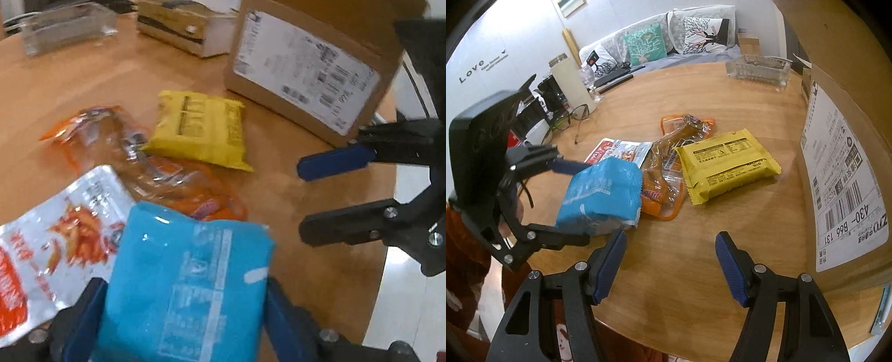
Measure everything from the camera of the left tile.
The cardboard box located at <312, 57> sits 210 mm from the camera.
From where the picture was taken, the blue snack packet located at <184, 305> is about 95 mm away.
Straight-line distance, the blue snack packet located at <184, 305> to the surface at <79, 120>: 172 mm.
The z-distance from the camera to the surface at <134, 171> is 180 mm.
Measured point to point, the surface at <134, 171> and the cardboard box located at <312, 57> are 175 mm apart.
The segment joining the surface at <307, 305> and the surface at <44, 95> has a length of 316 mm.
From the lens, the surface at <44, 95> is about 244 mm away.
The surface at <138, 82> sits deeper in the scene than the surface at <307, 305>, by 130 mm.
